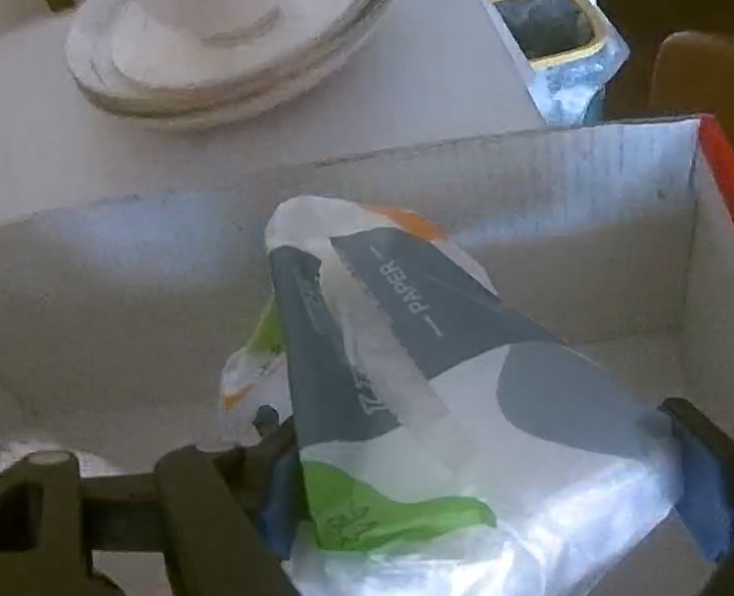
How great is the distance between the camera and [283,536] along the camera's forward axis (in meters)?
0.11

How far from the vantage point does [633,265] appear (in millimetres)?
243

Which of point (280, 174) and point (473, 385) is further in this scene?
point (280, 174)

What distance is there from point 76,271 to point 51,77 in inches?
12.55

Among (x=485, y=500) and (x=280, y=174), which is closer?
(x=485, y=500)

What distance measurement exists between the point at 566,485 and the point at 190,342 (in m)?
0.19

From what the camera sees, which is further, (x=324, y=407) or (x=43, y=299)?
(x=43, y=299)

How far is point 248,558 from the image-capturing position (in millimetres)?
74

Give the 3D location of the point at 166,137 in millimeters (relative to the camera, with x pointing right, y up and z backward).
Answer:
(-118, 89, -423)

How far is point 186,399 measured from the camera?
305 mm

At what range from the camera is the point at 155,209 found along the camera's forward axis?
22.6cm

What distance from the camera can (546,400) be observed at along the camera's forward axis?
0.386 feet

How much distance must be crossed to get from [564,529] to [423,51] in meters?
0.36

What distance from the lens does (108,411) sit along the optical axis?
0.31m

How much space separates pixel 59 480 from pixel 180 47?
0.38m

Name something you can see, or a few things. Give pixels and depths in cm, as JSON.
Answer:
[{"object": "lined waste bin", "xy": [554, 39], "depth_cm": 122.0}, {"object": "soft tissue pack", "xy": [437, 386], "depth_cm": 12.1}]

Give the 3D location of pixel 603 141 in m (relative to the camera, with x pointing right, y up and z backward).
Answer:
(0.066, 0.044, -0.204)

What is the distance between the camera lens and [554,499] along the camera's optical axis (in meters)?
0.11
